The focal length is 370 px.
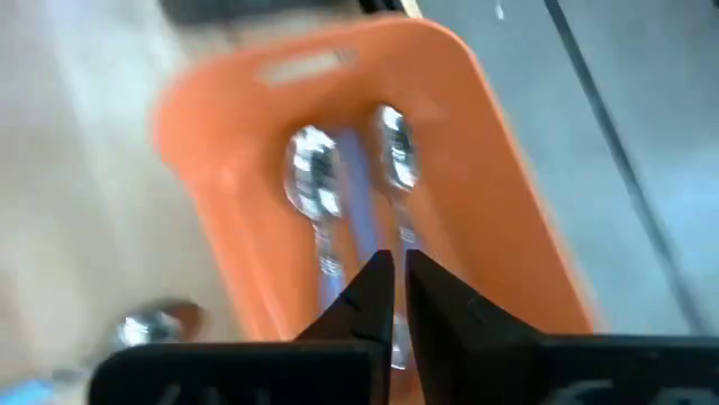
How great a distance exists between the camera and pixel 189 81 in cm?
13.1

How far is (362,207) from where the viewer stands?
210mm

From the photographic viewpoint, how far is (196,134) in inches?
5.77

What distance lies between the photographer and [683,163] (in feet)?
4.155

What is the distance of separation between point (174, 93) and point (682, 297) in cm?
153.5

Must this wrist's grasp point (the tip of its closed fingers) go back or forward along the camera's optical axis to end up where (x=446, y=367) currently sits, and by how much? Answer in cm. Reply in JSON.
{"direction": "back", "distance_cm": 4.2}

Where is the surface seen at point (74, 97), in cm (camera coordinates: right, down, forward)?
(-15.4, -5.6, 19.1)

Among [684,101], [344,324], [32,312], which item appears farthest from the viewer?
[684,101]

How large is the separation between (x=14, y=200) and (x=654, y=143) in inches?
62.79

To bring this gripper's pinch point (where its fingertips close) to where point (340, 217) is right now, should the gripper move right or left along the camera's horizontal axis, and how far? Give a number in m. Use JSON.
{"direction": "left", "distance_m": 0.025}

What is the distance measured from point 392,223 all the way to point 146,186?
0.450 feet

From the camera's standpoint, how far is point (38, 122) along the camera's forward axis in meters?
0.184

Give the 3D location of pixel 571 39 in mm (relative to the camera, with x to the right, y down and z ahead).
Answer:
(698, -553, 1229)

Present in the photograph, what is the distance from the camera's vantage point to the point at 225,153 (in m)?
0.186

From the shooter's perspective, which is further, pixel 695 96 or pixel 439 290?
pixel 695 96

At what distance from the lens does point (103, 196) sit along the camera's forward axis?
18.6 cm

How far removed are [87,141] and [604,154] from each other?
1.353 meters

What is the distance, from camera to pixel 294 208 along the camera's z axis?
0.207 metres

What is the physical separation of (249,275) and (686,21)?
1979 millimetres

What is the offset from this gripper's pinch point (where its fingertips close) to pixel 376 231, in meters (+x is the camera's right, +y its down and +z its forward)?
(-0.004, -0.002, 0.105)

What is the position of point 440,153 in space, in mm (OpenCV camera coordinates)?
(44, -29, 214)

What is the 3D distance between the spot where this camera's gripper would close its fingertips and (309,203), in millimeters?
96

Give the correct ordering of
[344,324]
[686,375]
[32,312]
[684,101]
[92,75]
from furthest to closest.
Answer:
[684,101] → [92,75] → [32,312] → [344,324] → [686,375]

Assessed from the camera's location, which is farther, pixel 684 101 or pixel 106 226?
pixel 684 101

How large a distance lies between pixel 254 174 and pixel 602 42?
1492mm

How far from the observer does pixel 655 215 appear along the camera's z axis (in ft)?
3.889

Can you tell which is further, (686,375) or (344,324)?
(344,324)
